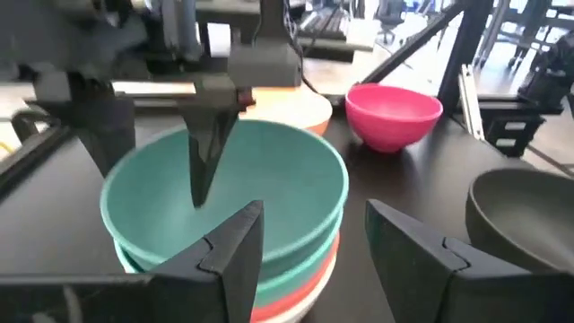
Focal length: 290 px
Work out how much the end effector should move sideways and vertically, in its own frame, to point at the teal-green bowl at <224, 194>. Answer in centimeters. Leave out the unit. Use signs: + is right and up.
[-6.6, -5.3]
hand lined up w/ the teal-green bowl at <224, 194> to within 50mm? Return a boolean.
false
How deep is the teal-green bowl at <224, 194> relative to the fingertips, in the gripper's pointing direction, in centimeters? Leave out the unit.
12.8
